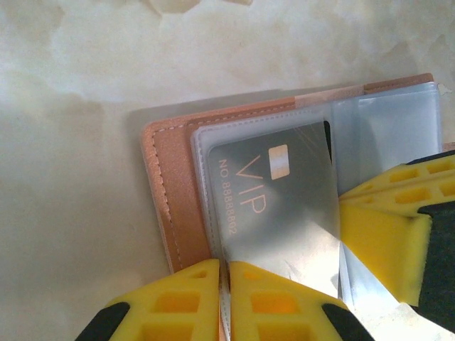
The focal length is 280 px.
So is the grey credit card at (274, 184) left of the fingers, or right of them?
right

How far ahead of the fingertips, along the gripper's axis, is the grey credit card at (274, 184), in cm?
1.4

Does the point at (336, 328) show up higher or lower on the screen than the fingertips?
lower

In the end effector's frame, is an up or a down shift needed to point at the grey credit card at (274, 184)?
up

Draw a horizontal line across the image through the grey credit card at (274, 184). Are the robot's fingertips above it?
no

